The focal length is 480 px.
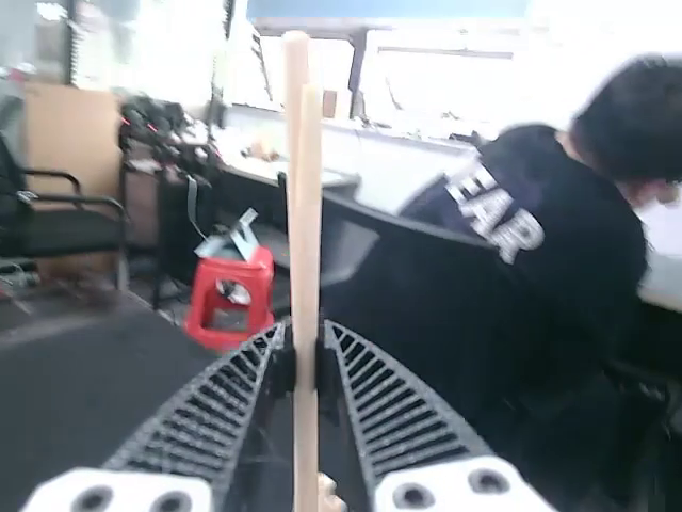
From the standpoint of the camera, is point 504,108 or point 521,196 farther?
point 504,108

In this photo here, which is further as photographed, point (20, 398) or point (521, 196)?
point (521, 196)

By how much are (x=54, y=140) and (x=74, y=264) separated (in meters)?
0.54

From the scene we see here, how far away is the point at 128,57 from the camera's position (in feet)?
9.44

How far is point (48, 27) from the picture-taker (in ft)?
8.61

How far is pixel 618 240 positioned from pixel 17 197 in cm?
187.9

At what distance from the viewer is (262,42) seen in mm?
2771

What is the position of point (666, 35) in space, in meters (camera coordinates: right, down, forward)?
(1.198, -0.770, 1.739)

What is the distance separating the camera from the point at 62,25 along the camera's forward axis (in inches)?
104.50

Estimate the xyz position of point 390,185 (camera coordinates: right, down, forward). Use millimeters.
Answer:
(282, -324, 2451)

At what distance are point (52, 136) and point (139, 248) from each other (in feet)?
1.97

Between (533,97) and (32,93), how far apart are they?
2105 mm

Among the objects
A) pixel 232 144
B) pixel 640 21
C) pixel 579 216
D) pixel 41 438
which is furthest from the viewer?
pixel 232 144

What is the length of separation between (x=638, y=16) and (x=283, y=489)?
6.851 ft

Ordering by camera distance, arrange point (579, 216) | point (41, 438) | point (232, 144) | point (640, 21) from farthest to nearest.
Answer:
point (232, 144), point (640, 21), point (579, 216), point (41, 438)

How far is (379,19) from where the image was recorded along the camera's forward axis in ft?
8.03

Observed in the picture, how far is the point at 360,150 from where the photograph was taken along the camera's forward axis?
249.5 centimetres

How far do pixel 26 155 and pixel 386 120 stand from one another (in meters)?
1.66

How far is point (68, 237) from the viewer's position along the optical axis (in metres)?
1.74

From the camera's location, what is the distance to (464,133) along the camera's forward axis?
2.29 metres

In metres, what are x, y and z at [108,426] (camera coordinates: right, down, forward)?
(-0.215, 0.168, 0.461)

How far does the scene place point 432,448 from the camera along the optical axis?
0.283 feet

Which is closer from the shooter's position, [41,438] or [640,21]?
[41,438]
